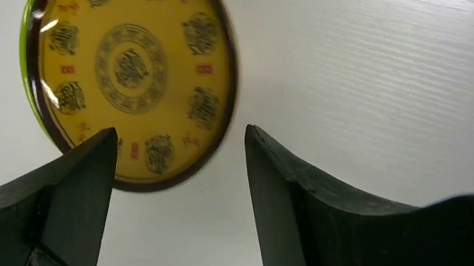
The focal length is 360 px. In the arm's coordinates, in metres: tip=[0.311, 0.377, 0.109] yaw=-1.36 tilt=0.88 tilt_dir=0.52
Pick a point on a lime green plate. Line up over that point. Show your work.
Lime green plate: pixel (30, 64)
Going straight down, the gripper lands at: (217, 119)
Offset right in the picture ≈ -0.117 m
Offset up in the picture ≈ 0.033 m
Picture right, in the arm's axes = (cos(yaw), sin(yaw)) = (cos(-1.36), sin(-1.36)) = (0.209, -0.978)
Picture up, in the arm's axes = (-sin(yaw), cos(yaw)) = (0.978, 0.209)
Move = offset right × picture right + offset up × picture up = -0.117 × (0.209, -0.978) + 0.033 × (0.978, 0.209) = (0.008, 0.121) m
New position = tip + move = (0.311, 0.377) + (0.008, 0.121) = (0.319, 0.498) m
Distance to move = √(0.008² + 0.121²) = 0.121 m
Lined up before the move (within 0.02 m)? 0.121 ≥ 0.02, so no
